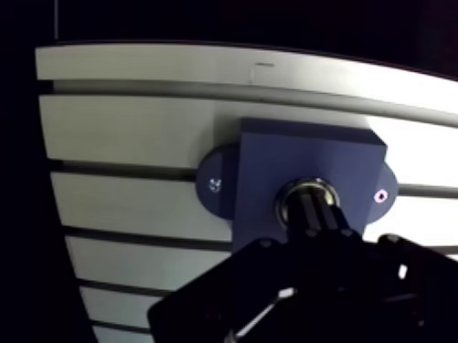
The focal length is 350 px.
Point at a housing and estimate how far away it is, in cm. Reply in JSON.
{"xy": [267, 155], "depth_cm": 16.9}
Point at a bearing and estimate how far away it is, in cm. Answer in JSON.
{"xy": [305, 182], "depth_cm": 17.3}
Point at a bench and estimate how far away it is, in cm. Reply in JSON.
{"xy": [130, 137], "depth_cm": 18.8}
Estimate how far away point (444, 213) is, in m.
0.219
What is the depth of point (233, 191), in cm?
19.2
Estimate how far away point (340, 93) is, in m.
0.180
